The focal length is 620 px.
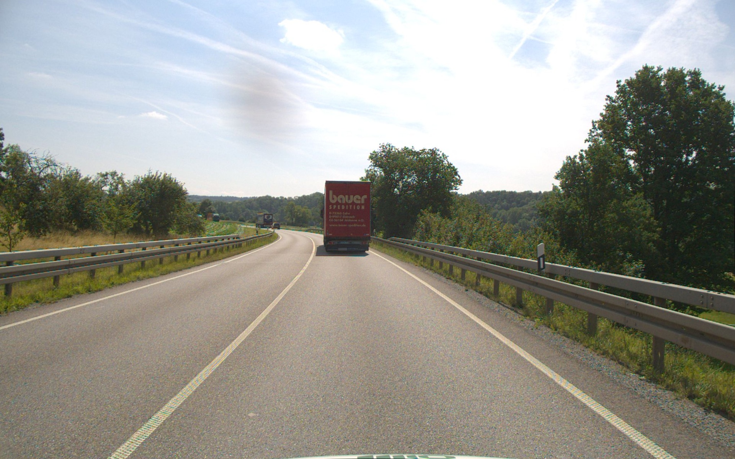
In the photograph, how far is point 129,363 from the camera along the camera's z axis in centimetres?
669

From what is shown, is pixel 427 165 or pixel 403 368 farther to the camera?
pixel 427 165

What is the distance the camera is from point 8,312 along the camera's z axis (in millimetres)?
10545

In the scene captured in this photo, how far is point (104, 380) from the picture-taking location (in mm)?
5973

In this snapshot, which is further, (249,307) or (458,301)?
(458,301)

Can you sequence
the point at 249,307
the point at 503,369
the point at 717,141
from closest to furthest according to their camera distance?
the point at 503,369, the point at 249,307, the point at 717,141

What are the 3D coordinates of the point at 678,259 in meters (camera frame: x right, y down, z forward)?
(25.29, 2.70, 51.17)

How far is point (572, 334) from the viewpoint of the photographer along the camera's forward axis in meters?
8.84

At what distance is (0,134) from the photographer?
53.4 meters

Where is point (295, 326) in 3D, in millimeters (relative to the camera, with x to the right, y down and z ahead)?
(-1172, 1436, 9271)

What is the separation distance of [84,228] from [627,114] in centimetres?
5255

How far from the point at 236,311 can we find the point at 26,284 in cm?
518

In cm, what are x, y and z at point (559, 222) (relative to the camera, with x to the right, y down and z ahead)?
(1209, -21, 4029)

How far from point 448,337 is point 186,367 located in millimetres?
3562

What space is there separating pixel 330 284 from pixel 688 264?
4469cm

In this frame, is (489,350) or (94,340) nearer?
(489,350)

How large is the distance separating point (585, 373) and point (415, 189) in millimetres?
53938

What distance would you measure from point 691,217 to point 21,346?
57063 mm

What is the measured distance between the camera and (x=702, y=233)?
5407 centimetres

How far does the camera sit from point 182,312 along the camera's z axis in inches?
416

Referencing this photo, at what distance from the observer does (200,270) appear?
20.1 meters

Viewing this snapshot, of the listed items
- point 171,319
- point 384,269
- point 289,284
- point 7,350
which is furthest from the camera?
point 384,269

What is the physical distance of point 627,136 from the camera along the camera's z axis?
56797 millimetres
